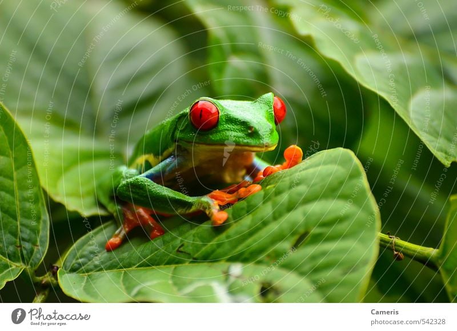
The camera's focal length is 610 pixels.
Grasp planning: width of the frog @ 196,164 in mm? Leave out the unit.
23

